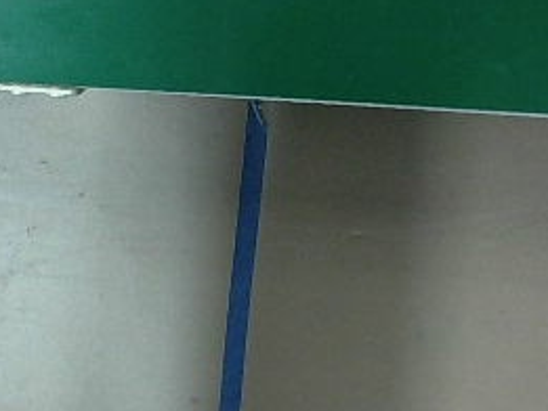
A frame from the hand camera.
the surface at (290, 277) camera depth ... 47.4 centimetres
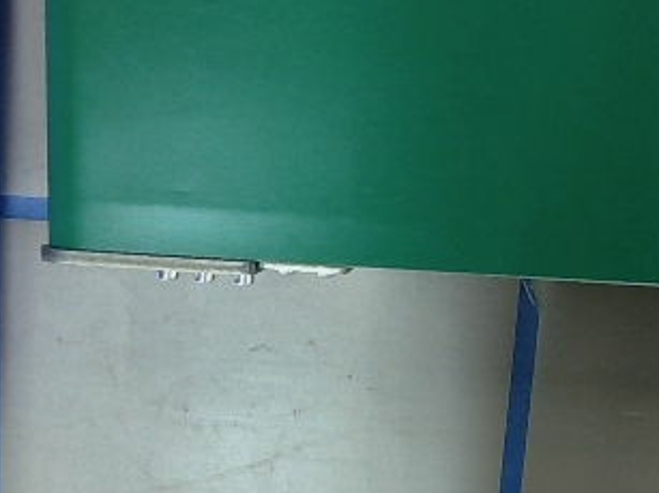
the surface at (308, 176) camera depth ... 38.6 centimetres
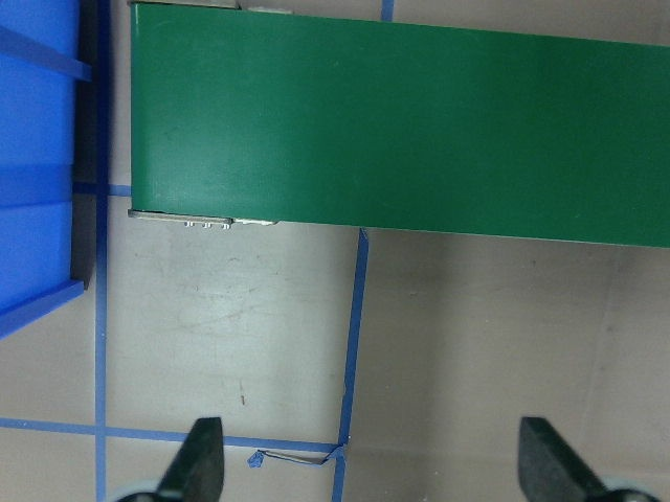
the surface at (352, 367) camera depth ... 48.5 centimetres
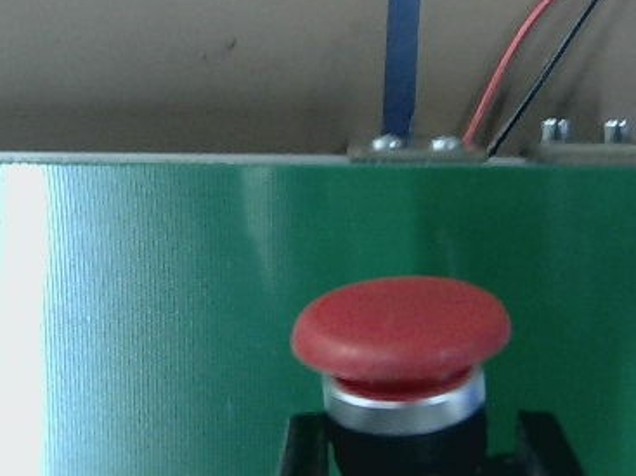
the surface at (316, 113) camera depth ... 25.9 centimetres
